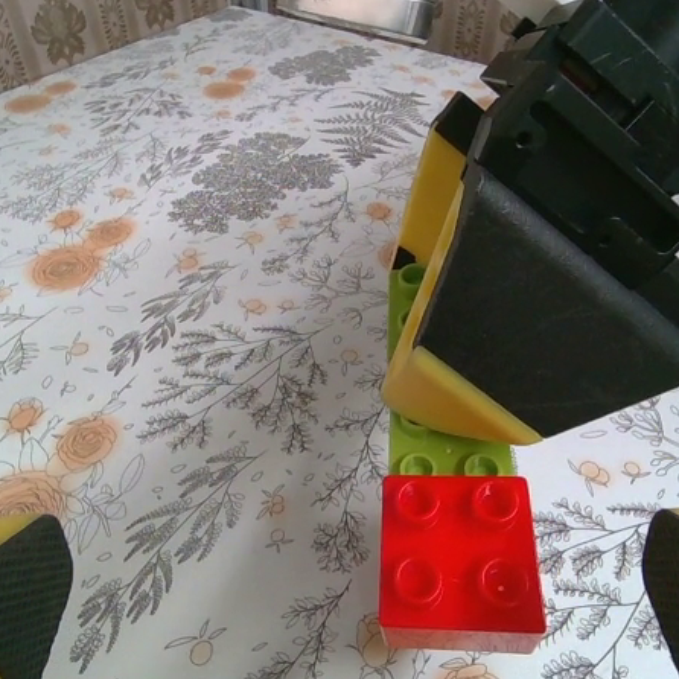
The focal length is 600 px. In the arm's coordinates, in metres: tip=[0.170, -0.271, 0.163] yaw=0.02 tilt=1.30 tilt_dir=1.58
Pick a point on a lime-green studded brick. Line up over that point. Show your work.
Lime-green studded brick: at (449, 448)
Going straight down, the gripper lands: below the picture
Offset right in the picture ≈ 0.025 m
Offset up in the picture ≈ 0.042 m
Picture right, in the arm's axes = (cos(yaw), sin(yaw)) = (cos(0.02), sin(0.02)) = (1.000, 0.020)
Picture up, in the arm's axes = (-sin(yaw), cos(yaw)) = (-0.020, 1.000)
Move = offset right · picture right + offset up · picture up = 0.025 · (1.000, 0.020) + 0.042 · (-0.020, 1.000) = (0.024, 0.043) m
Goal = tip + move = (0.170, -0.271) + (0.024, 0.043) = (0.194, -0.228) m
Length of the move = √(0.024² + 0.043²) = 0.049 m
Lined up before moving (within 0.02 m)? 0.049 ≥ 0.02, so no
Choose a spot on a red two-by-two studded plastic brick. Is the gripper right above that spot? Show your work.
Red two-by-two studded plastic brick: at (460, 562)
Going straight down, the gripper lands: below the picture
Offset right in the picture ≈ 0.023 m
Offset up in the picture ≈ 0.011 m
Picture right, in the arm's axes = (cos(yaw), sin(yaw)) = (cos(0.02), sin(0.02)) = (1.000, 0.020)
Picture up, in the arm's axes = (-sin(yaw), cos(yaw)) = (-0.020, 1.000)
Move = offset right · picture right + offset up · picture up = 0.023 · (1.000, 0.020) + 0.011 · (-0.020, 1.000) = (0.023, 0.011) m
Goal = tip + move = (0.170, -0.271) + (0.023, 0.011) = (0.193, -0.260) m
Length of the move = √(0.023² + 0.011²) = 0.025 m
Lined up (within 0.02 m)? 0.025 ≥ 0.02, so no
